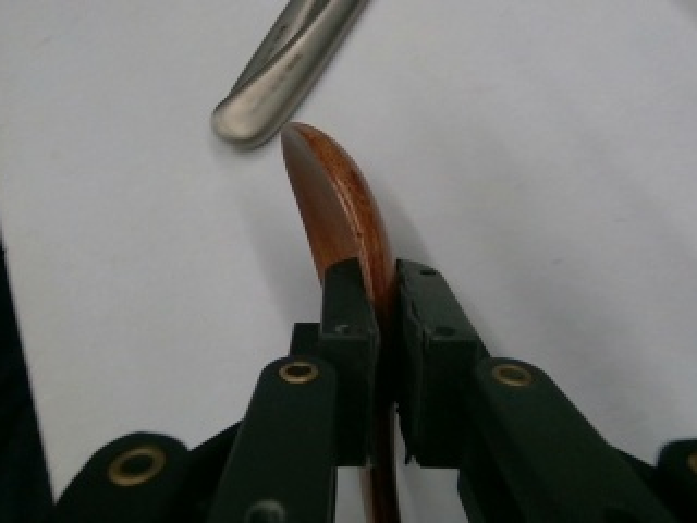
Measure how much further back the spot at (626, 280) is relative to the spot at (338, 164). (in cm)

3.0 cm

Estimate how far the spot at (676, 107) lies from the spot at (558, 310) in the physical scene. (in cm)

7.8 cm

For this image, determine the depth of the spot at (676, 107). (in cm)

14.8 cm

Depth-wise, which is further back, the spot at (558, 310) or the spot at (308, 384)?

the spot at (558, 310)

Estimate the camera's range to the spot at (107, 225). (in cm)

14.6 cm

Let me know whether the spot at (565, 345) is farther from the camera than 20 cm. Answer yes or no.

no

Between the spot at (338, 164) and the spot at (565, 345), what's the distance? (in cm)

7.4 cm

